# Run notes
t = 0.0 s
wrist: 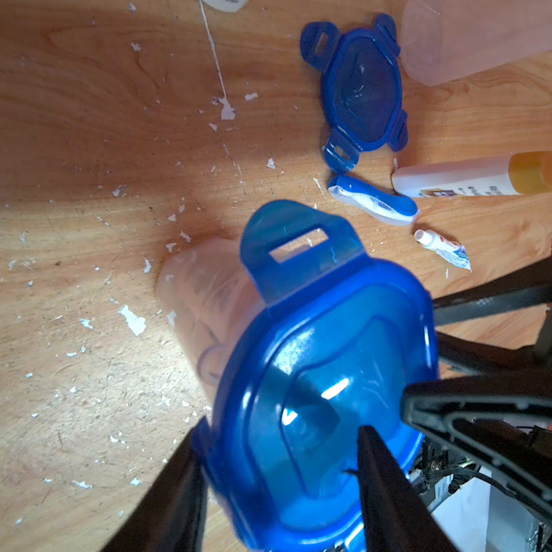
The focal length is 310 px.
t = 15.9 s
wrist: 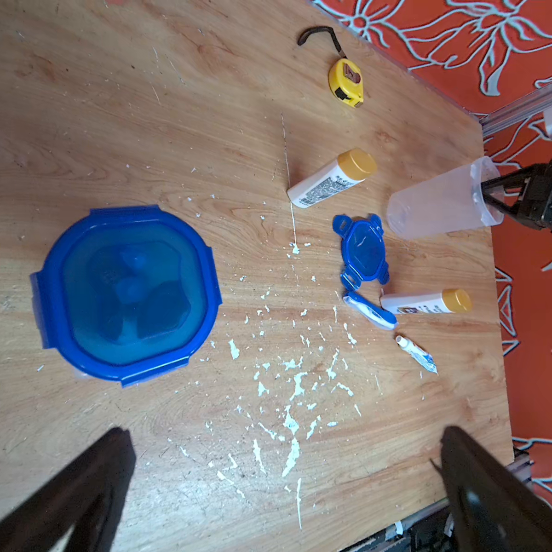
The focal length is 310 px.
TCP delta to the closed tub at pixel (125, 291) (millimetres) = 82 left, 6 up, 74 forward
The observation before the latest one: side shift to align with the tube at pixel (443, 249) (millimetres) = 165 right
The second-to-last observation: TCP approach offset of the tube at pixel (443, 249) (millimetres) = 235
